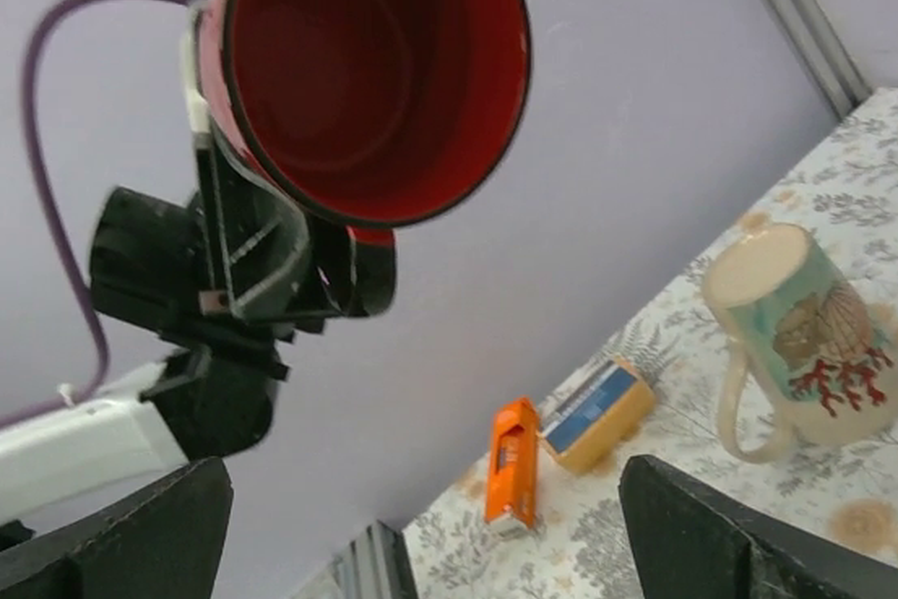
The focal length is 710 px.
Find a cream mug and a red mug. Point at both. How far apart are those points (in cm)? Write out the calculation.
Cream mug: at (820, 357), depth ≈ 44.6 cm
Red mug: at (362, 78), depth ≈ 25.0 cm
Gap in the image plane ≈ 28.9 cm
Depth gap = 44.6 − 25.0 = 19.6 cm
Straight-line distance = √(gap in the image plane² + depth gap²) = √(28.9² + 19.6²) = 34.9 cm
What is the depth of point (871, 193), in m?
0.63
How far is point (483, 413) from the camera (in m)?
0.85
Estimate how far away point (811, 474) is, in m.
0.49
